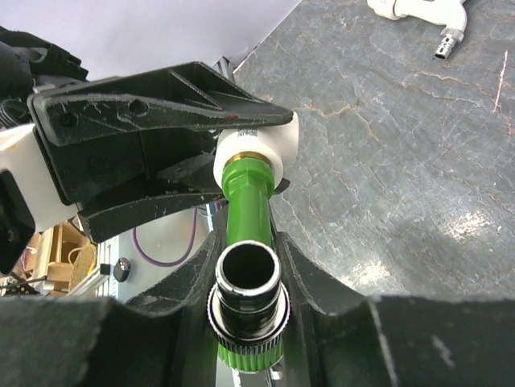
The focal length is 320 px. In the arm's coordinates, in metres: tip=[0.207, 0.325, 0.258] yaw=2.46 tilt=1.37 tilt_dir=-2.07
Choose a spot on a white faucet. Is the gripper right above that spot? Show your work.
White faucet: at (440, 12)
Where the gripper would land: (413, 290)
Gap right in the picture ≈ 0.102 m
Gap up in the picture ≈ 0.294 m
Picture right, in the arm's axes = (cos(yaw), sin(yaw)) = (cos(2.46), sin(2.46)) = (-0.777, 0.630)
Picture up, in the arm's axes = (-sin(yaw), cos(yaw)) = (-0.630, -0.777)
Move = gap right * picture right + gap up * picture up = 0.102 * (-0.777, 0.630) + 0.294 * (-0.630, -0.777) = (-0.264, -0.164) m
New position = tip + move = (0.207, 0.325) + (-0.264, -0.164) = (-0.057, 0.161) m
Distance to move = sqrt((-0.264)^2 + (-0.164)^2) = 0.311 m
Lined up (within 0.02 m)? 0.311 >= 0.02, so no
